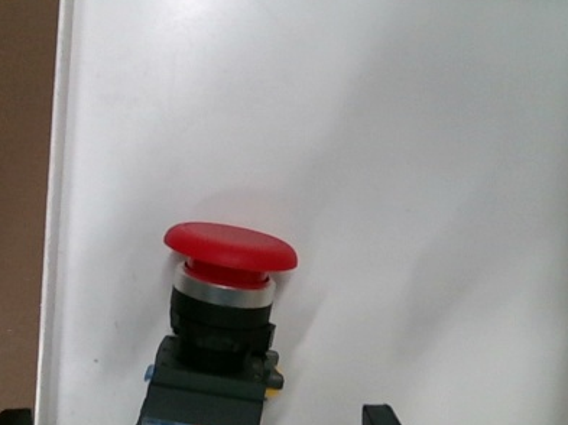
Give me the range from the camera to point <454, 13>. (in inches) Just the number.
=> 7.1
Estimate the distance that separates point <266, 346> and point <405, 210>. (in inches) Just the number.
=> 2.5
Which is nearer in depth, point <266, 346> or point <513, 156>?
=> point <266, 346>
how far away is point <240, 372> from the camera in this shot
(in inches) Just the number.
=> 6.2
Guess how far point <405, 210> is from the lens. (in inches) Just the number.
=> 7.3
